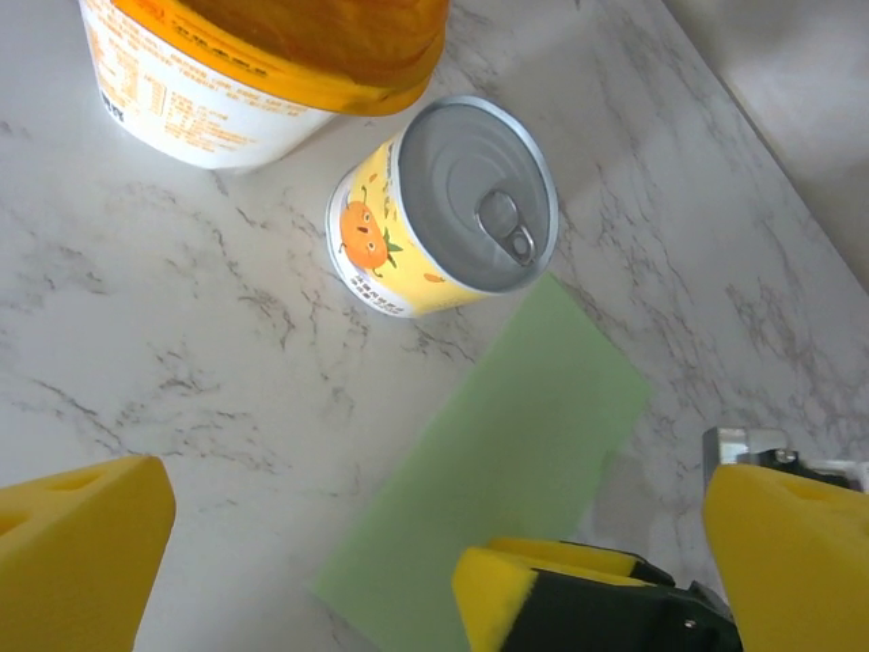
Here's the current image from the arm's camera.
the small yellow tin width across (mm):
66
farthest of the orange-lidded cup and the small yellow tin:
small yellow tin
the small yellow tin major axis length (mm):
94
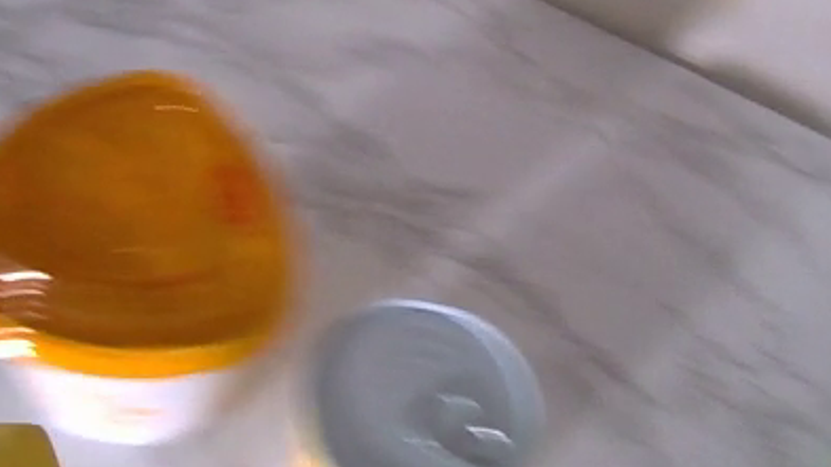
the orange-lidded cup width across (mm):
90
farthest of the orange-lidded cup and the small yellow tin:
small yellow tin
